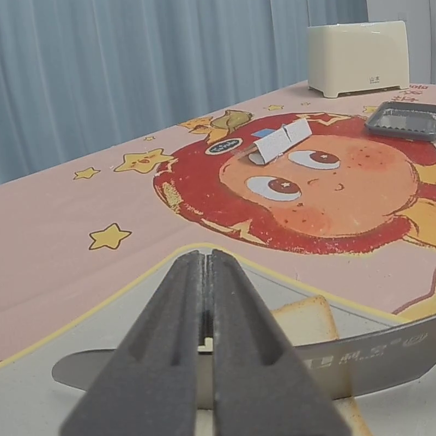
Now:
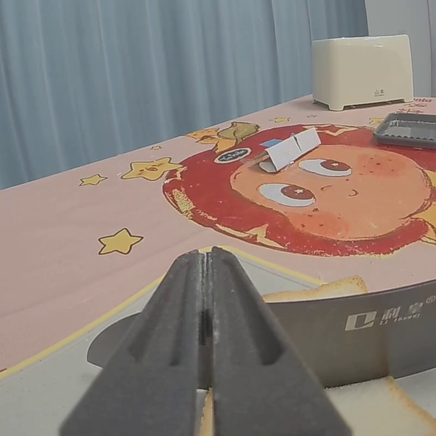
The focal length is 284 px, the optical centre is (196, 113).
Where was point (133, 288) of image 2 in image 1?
[119, 283]
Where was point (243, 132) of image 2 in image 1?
[236, 121]
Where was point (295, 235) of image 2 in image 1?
[278, 231]
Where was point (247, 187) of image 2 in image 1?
[235, 180]
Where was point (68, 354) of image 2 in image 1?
[56, 349]
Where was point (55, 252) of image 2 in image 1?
[49, 248]
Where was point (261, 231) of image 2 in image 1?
[244, 227]
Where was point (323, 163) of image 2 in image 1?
[312, 154]
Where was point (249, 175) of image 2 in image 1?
[238, 168]
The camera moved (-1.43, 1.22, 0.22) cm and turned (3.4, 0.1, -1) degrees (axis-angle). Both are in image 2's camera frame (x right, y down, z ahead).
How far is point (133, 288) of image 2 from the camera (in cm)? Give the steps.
In image 1: (119, 283)
Lens distortion: too large to triangulate
Depth ≈ 16.2 cm
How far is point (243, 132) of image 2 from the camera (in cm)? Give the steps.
In image 1: (236, 121)
Lens distortion: small
Without the rotation = (236, 121) rotated by (-3.4, -0.1, 1) degrees = (235, 139)
Disparity in x = 235 - 243 = -8 px, too small to triangulate
Depth ≈ 50.5 cm
